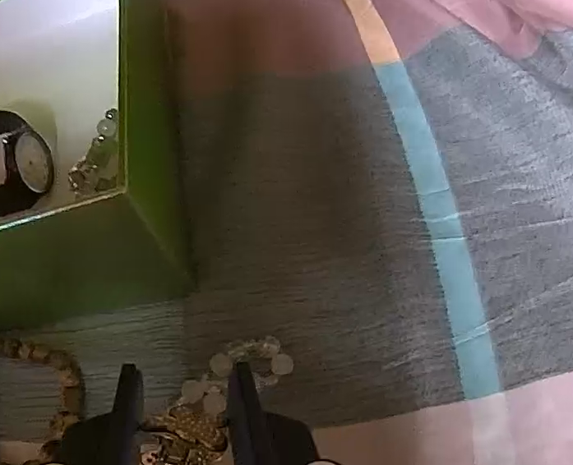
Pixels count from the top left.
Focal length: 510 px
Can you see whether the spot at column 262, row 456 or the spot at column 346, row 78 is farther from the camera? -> the spot at column 346, row 78
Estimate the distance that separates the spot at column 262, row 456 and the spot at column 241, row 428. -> 1.1 cm
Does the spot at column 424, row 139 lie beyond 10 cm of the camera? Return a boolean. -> true
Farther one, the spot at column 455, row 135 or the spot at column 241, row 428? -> the spot at column 455, row 135
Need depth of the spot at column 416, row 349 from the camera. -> 16.9 cm
